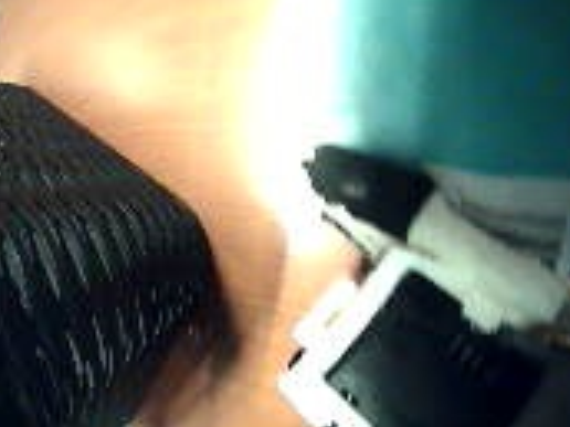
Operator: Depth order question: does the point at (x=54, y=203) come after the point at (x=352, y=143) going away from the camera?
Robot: No.
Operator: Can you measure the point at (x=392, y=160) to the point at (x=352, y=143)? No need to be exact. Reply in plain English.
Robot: Going straight from the point at (x=392, y=160) to the point at (x=352, y=143) covers 18 mm.
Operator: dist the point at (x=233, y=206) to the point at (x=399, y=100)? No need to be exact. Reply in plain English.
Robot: Straight-line distance, the point at (x=233, y=206) to the point at (x=399, y=100): 90 mm.
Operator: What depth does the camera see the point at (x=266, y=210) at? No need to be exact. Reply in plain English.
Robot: The estimated depth of the point at (x=266, y=210) from the camera is 119 mm.
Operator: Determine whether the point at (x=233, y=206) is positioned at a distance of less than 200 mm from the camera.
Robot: Yes.
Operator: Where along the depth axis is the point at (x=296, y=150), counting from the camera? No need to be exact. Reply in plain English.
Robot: The photo places the point at (x=296, y=150) at a depth of 112 mm.
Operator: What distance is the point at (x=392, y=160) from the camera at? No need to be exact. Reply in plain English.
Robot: The camera depth at the point at (x=392, y=160) is 103 mm.
